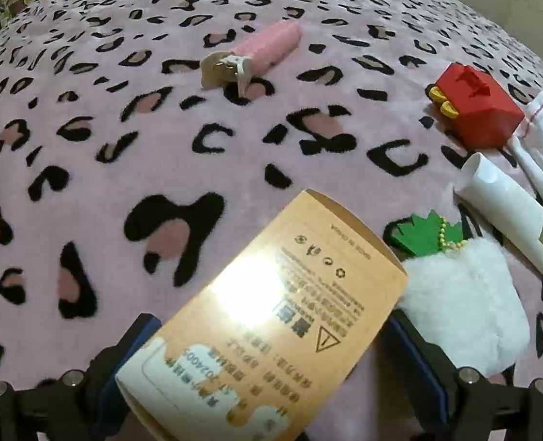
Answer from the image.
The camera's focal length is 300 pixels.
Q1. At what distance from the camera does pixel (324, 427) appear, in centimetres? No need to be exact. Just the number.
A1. 9

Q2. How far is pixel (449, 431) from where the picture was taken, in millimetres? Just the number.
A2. 51

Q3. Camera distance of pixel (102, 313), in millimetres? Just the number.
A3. 106

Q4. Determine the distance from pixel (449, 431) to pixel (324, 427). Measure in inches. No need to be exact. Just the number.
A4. 2

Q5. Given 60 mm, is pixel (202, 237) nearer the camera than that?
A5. no

